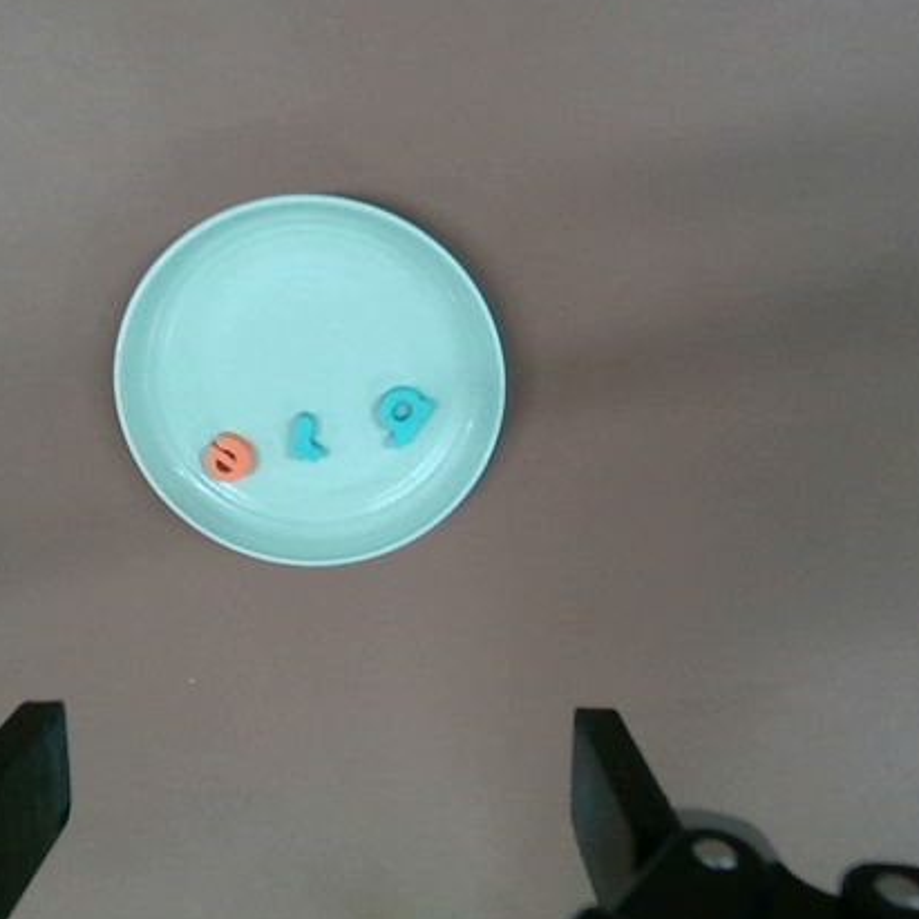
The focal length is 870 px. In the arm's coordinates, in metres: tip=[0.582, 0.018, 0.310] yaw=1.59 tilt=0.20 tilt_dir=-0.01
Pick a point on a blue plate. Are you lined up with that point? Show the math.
Blue plate: at (307, 329)
Going straight down, the gripper lands at: (361, 343)
Error right in the image ~ -0.028 m
Error up in the image ~ 0.008 m
Image right, in the arm's axes = (cos(yaw), sin(yaw)) = (cos(1.59), sin(1.59)) = (-0.019, 1.000)
Image up, in the arm's axes = (-sin(yaw), cos(yaw)) = (-1.000, -0.019)
Move = error right * image right + error up * image up = -0.028 * (-0.019, 1.000) + 0.008 * (-1.000, -0.019) = (-0.007, -0.028) m
Goal = tip + move = (0.582, 0.018) + (-0.007, -0.028) = (0.575, -0.010) m
Length of the move = sqrt((-0.007)**2 + (-0.028)**2) = 0.029 m
Lined up (within 0.02 m)? 0.029 >= 0.02, so no
